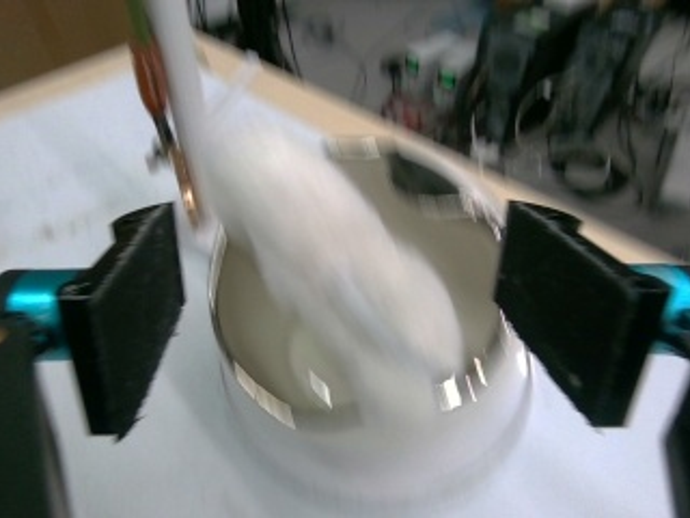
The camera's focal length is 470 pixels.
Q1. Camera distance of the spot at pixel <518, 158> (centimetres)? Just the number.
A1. 151.0

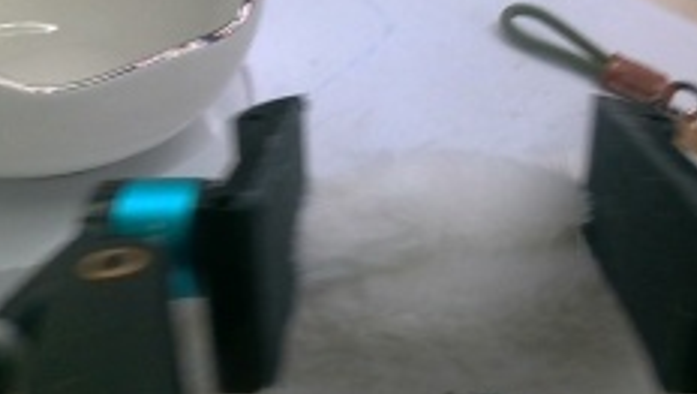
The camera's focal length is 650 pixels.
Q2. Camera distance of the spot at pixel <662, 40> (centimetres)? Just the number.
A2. 41.2

